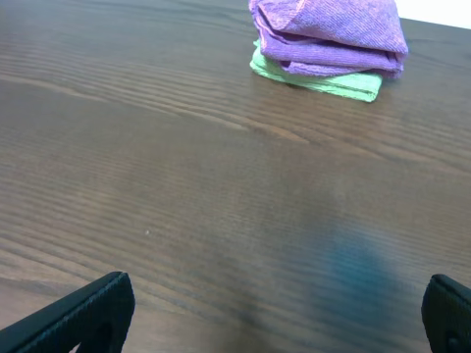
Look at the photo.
The hand-frame displacement from the fingertips to the purple cloth at <328, 37> is 51mm right, 58mm up and 264mm forward.
